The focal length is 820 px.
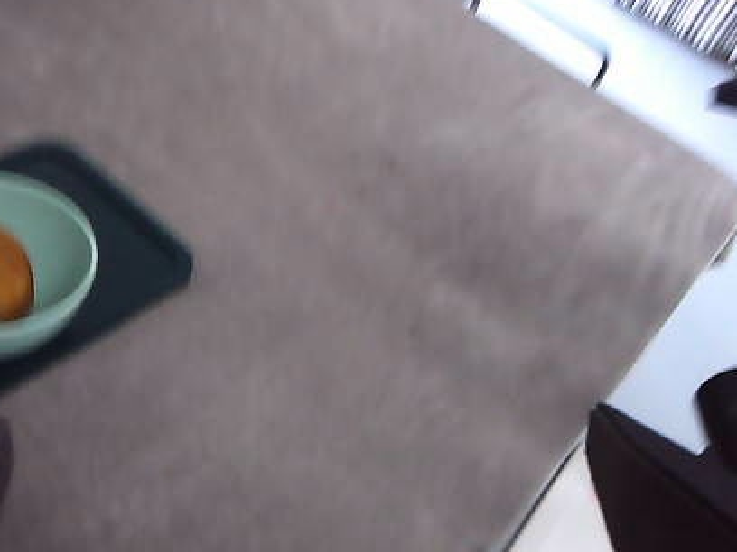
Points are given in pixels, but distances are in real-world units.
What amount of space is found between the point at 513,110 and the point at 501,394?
1.255 feet

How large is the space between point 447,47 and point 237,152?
1.154 feet

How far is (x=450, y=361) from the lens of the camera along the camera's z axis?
22.93 inches

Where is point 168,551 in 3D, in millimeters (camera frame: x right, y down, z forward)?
(-102, 140, 420)

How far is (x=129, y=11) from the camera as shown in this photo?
0.746 metres

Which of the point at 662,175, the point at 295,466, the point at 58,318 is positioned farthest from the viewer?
the point at 662,175

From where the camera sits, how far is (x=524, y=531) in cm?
50.9

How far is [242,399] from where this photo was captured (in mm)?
499

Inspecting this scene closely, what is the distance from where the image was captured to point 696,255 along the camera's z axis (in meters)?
0.783

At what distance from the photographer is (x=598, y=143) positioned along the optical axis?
86.9 cm

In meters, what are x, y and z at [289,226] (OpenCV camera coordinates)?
(-0.060, -0.038, 0.619)

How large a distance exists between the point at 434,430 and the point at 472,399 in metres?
0.043

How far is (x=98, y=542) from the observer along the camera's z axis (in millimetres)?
411

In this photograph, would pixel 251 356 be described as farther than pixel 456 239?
No

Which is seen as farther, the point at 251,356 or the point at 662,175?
the point at 662,175

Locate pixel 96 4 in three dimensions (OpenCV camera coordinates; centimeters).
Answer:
(-25.2, -25.3, 73.6)

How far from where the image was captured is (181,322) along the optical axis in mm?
523

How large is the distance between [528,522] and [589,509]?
0.046 m

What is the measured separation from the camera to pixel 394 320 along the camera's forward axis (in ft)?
1.938

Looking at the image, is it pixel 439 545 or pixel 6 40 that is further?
pixel 6 40

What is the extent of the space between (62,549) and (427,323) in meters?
0.294

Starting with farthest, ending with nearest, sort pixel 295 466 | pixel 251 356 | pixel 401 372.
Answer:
pixel 401 372 → pixel 251 356 → pixel 295 466

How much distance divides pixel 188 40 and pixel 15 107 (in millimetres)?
197
